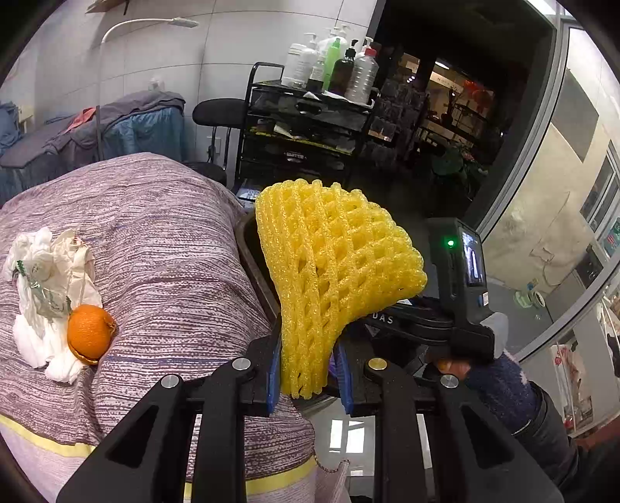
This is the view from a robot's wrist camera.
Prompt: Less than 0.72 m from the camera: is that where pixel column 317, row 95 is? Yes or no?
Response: Yes

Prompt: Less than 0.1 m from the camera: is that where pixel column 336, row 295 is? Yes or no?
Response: Yes

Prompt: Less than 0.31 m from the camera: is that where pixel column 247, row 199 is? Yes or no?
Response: No

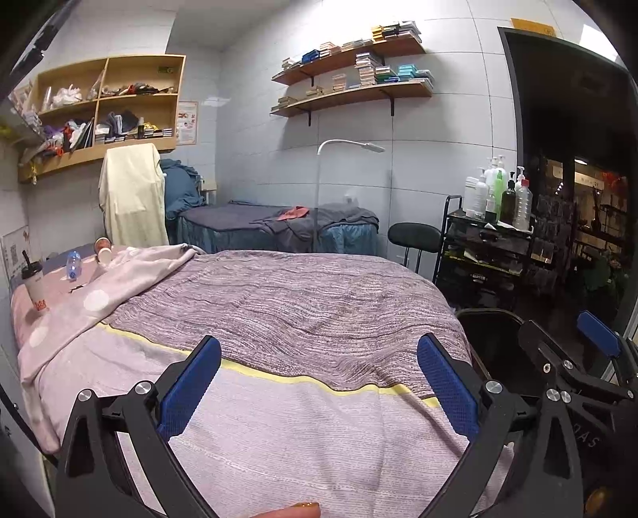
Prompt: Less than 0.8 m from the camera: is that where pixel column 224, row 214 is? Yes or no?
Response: No

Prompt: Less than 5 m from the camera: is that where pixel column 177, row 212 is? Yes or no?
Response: Yes

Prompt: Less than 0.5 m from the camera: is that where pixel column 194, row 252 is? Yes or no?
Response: No

